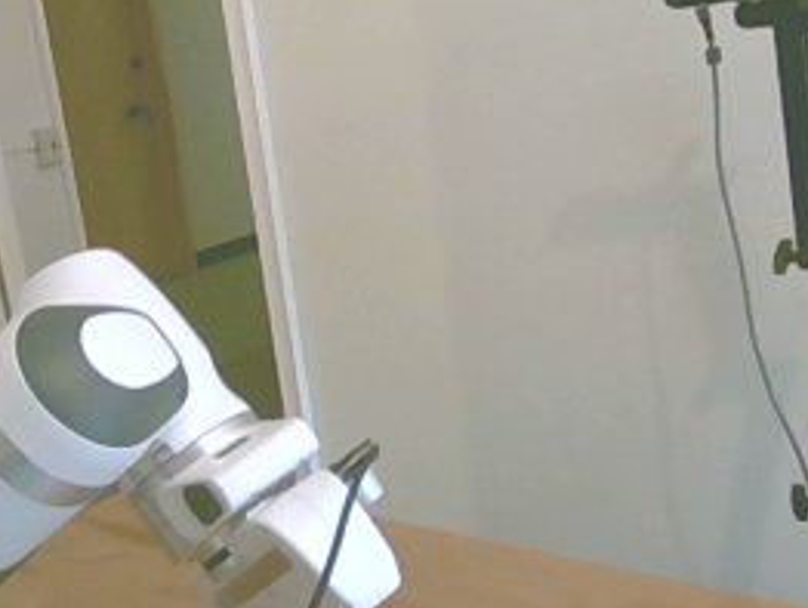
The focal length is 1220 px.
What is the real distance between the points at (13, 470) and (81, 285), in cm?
12.2
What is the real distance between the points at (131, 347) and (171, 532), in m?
0.115
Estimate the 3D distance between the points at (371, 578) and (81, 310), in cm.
19.6
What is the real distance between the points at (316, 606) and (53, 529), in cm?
14.0
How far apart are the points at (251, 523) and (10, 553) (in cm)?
12.5
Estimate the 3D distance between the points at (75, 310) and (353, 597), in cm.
19.7
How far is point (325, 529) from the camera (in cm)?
60.9
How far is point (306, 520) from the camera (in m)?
0.609
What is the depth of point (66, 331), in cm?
59.2
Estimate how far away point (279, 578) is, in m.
0.650
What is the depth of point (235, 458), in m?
0.637
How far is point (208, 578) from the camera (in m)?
0.736
